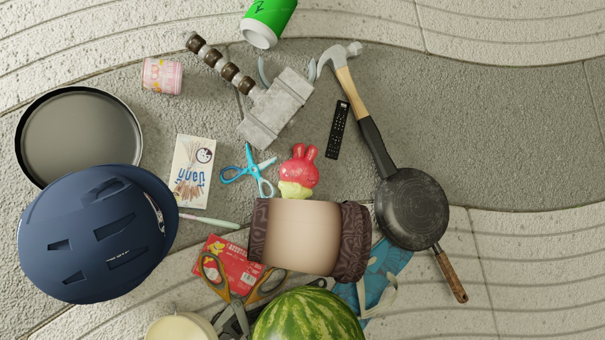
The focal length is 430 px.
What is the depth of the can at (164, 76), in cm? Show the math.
Opposite edges: (142, 73), (182, 79)
Actual size across the line of sight: about 8.2 cm
Size in the image = sqrt((182 - 142)^2 + (79 - 73)^2) = 40 px
Depth = focal length * actual size / size in the image = 430 * 8.2 / 40 = 88.1 cm
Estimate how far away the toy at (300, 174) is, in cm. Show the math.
Opposite edges: (298, 143), (298, 199)
Actual size across the line of sight: about 12.4 cm
Size in the image = 199 - 143 = 56 px
Depth = focal length * actual size / size in the image = 430 * 12.4 / 56 = 95.2 cm
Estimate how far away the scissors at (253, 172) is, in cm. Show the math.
Opposite edges: (220, 171), (275, 192)
Actual size across the line of sight: about 12.7 cm
Size in the image = sqrt((275 - 220)^2 + (192 - 171)^2) = 59 px
Depth = focal length * actual size / size in the image = 430 * 12.7 / 59 = 92.6 cm
